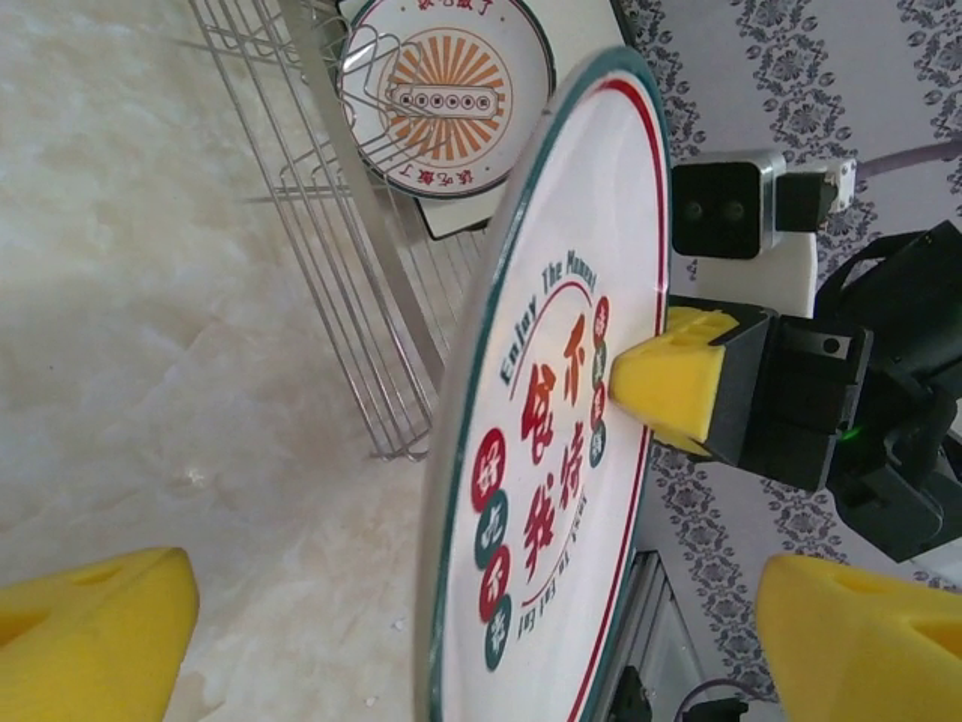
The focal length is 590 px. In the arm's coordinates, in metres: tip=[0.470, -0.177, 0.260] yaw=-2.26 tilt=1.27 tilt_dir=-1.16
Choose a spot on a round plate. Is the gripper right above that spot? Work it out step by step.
Round plate: at (535, 467)
Going straight down, the gripper lands: left of the picture
Offset right in the picture: about 0.035 m
Offset up in the picture: about 0.033 m
Picture right, in the arm's axes = (cos(yaw), sin(yaw)) = (cos(-2.26), sin(-2.26)) = (-0.636, -0.772)
Picture up, in the arm's axes = (-sin(yaw), cos(yaw)) = (0.772, -0.636)
Move = offset right * picture right + offset up * picture up = 0.035 * (-0.636, -0.772) + 0.033 * (0.772, -0.636) = (0.003, -0.048) m
New position = tip + move = (0.470, -0.177) + (0.003, -0.048) = (0.473, -0.225) m
Length of the move = sqrt(0.003^2 + (-0.048)^2) = 0.048 m
Lined up (within 0.02 m)? 0.048 >= 0.02, so no
